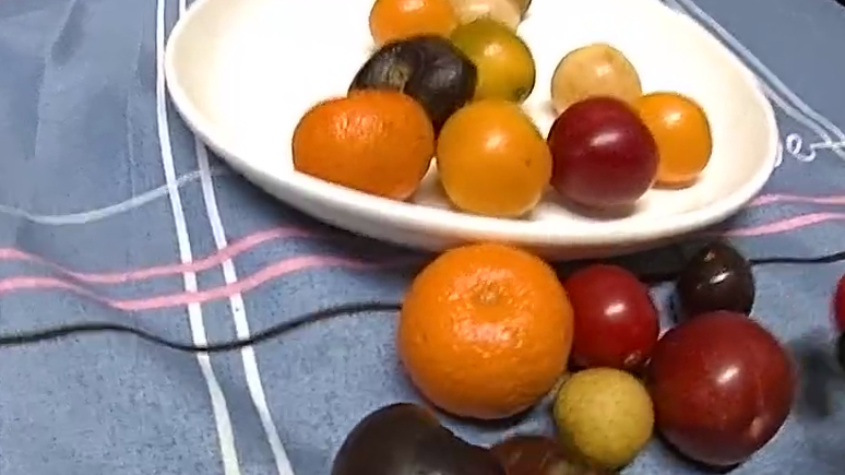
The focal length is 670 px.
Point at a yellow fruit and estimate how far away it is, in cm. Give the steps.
Location: (603, 418)
Edges: (551, 420), (653, 420)
Apparent span = 653 - 551 = 102 px
Real span: about 2.6 cm
Depth = focal length * real span / apparent span = 670 * 2.6 / 102 = 17.1 cm
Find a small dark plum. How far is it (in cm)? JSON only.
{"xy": [715, 280], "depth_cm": 19.1}
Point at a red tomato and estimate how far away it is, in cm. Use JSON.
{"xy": [608, 318], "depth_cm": 17.7}
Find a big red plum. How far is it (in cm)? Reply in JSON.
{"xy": [721, 386], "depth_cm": 15.4}
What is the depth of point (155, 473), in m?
0.16
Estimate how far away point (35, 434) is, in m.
0.16
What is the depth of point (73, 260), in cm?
20.4
